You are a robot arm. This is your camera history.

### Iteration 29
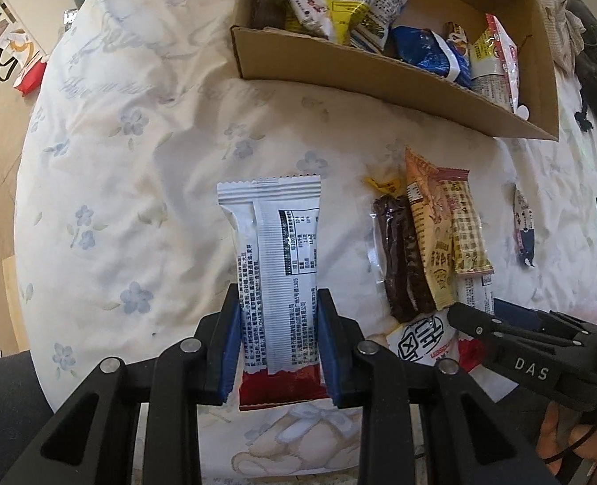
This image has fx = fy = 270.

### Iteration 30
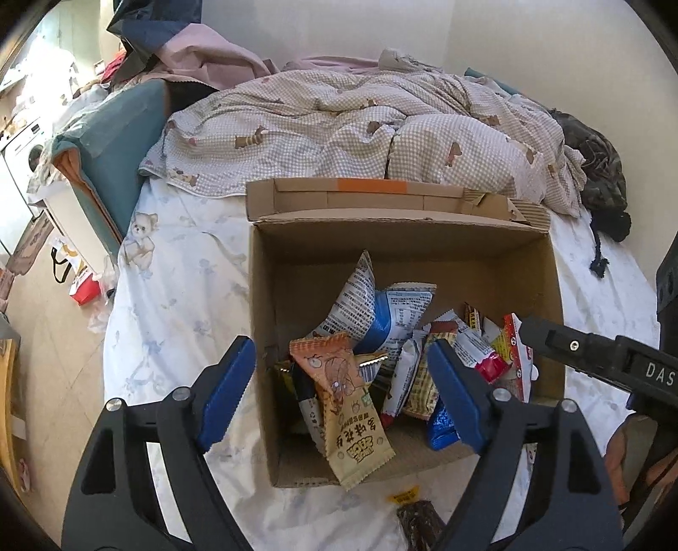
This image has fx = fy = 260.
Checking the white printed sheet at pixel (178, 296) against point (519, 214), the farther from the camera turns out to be the white printed sheet at pixel (178, 296).
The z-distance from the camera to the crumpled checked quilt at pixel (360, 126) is 431 millimetres.
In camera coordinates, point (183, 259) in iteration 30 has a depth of 325 millimetres.
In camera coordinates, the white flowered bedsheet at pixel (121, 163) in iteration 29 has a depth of 154 millimetres.
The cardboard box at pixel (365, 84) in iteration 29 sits 170 millimetres from the camera.
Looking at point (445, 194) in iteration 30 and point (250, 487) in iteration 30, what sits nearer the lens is point (250, 487) in iteration 30.
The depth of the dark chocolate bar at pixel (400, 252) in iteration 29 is 178 millimetres.
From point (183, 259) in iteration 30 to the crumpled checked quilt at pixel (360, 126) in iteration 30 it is 379 millimetres.
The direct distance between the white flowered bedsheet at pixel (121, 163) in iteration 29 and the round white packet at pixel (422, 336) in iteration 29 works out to 246 millimetres.
